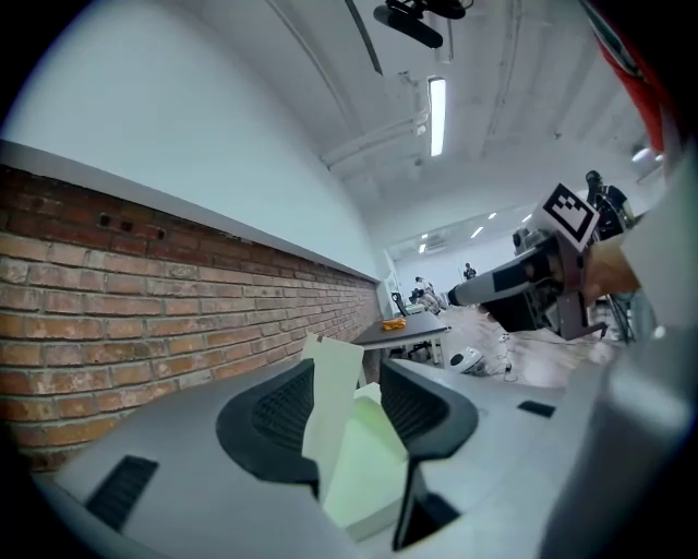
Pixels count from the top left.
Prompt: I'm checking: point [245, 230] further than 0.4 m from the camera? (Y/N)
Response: Y.

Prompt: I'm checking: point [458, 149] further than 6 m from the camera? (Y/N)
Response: N.

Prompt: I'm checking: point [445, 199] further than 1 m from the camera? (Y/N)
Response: Y.

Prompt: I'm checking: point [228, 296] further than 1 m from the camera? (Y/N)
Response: N.

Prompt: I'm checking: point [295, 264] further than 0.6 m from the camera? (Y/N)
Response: Y.

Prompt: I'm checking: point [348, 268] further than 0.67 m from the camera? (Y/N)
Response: Y.

